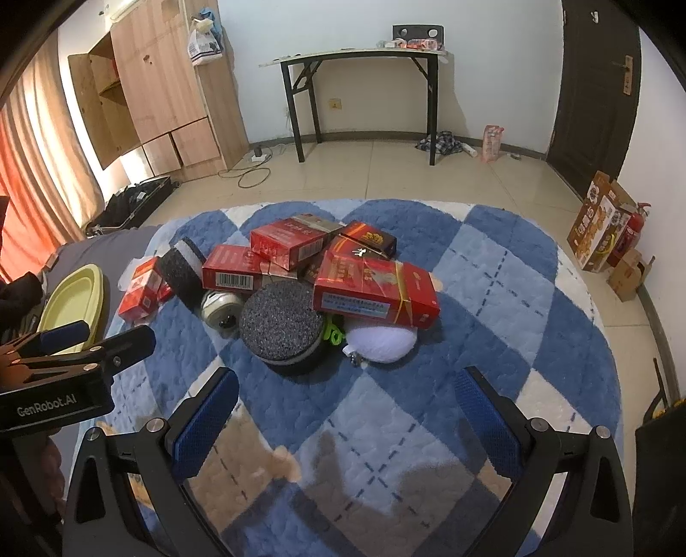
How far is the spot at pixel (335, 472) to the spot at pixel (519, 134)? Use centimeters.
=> 229.6 centimeters
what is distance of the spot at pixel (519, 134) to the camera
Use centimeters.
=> I'd say 143.6 centimeters.
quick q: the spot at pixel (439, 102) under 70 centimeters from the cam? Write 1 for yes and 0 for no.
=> 0
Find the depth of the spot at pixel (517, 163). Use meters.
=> The spot at pixel (517, 163) sits about 1.499 meters away.
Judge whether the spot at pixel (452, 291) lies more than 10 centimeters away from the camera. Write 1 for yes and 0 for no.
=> 1
